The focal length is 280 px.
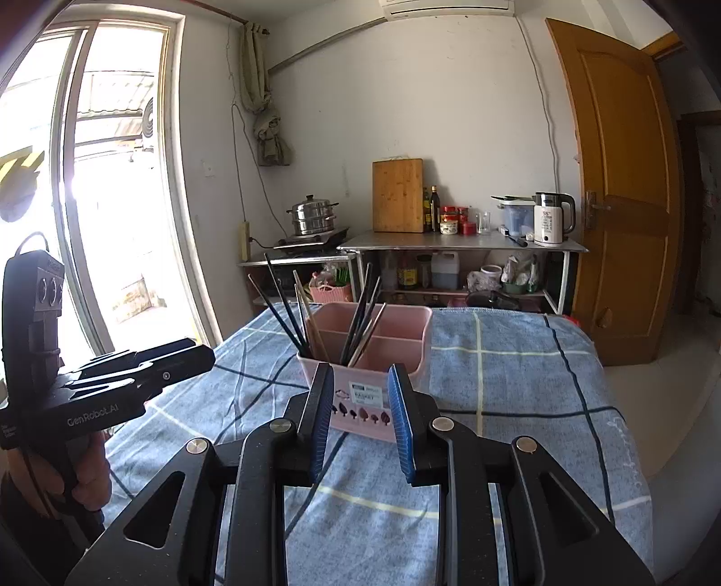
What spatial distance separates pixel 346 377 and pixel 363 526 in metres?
0.164

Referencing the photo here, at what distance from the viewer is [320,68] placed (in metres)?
1.354

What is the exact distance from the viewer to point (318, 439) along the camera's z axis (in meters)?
0.082

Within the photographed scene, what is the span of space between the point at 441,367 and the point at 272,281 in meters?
1.426

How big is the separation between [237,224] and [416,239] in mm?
1023

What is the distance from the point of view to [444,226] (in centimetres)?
140.0

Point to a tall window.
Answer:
[104, 189]

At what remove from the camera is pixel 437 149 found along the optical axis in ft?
4.558

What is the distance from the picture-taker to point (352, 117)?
1460 millimetres

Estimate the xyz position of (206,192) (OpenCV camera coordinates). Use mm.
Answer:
(-825, -599, 1256)

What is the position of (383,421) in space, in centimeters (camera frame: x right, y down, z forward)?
(2.9, 14.1, 30.9)

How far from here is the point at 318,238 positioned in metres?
1.401

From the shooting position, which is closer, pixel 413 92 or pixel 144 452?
pixel 144 452

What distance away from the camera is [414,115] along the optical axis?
1343 mm

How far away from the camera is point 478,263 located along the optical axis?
1.542 m

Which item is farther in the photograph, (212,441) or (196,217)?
(196,217)

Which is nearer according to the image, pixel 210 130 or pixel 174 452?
pixel 174 452

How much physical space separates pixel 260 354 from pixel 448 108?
159.7 cm
